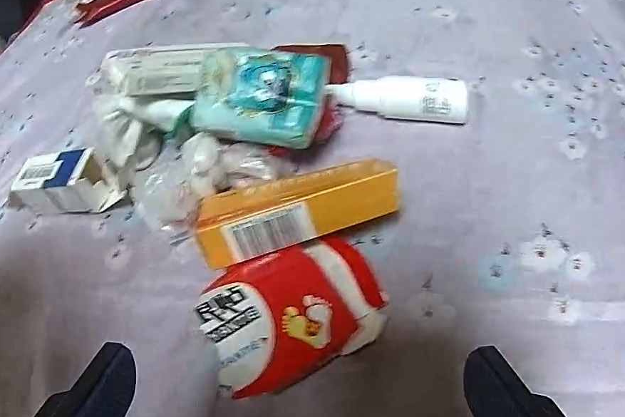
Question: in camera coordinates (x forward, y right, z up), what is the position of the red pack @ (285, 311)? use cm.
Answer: (19.5, -0.6, -3.9)

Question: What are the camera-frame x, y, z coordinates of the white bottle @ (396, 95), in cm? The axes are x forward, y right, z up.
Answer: (27.5, 6.4, 8.6)

